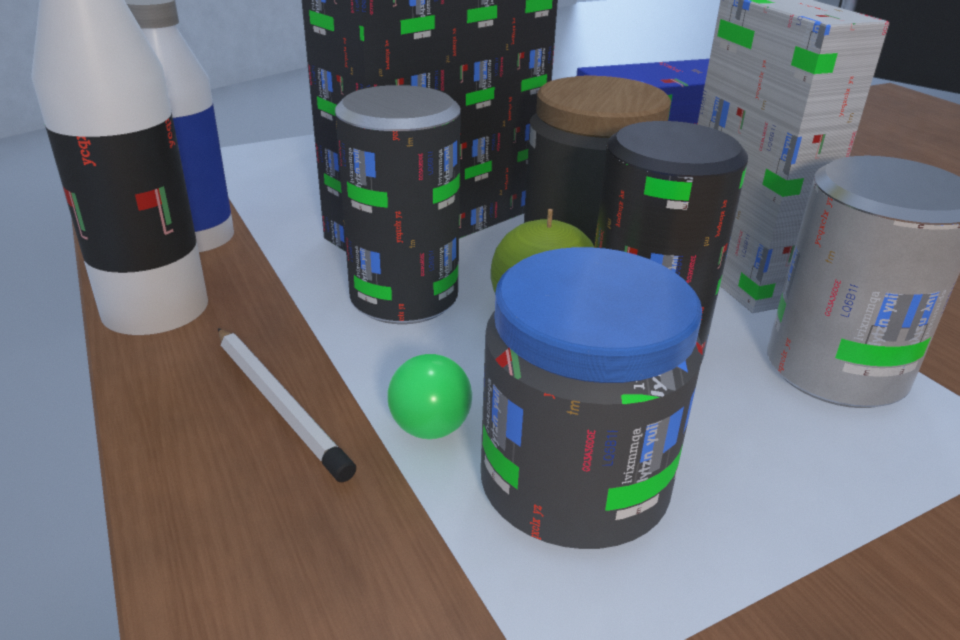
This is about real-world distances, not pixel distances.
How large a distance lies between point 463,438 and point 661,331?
0.435 ft

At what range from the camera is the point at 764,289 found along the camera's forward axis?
459 mm

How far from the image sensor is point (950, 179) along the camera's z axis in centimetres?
36.4

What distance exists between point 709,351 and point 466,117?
21.3 cm

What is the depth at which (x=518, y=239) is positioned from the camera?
0.42 metres

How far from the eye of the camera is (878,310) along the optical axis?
358 millimetres

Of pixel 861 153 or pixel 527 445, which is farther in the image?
pixel 861 153

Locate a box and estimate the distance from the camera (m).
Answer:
(783,121), 0.415 m

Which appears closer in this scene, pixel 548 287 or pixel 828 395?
pixel 548 287

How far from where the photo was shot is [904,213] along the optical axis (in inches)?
13.17

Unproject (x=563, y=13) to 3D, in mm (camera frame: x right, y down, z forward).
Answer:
(561, -2059, 5165)

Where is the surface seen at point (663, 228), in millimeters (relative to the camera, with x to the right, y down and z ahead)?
(85, -42, 355)

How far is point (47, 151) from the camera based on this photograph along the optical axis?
9.283ft

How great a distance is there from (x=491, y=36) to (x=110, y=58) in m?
0.23

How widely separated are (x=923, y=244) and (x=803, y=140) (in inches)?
3.84

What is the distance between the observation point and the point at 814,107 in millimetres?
400

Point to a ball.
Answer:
(429, 396)

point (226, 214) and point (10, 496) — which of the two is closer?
point (226, 214)

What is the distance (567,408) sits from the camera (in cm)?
26.8
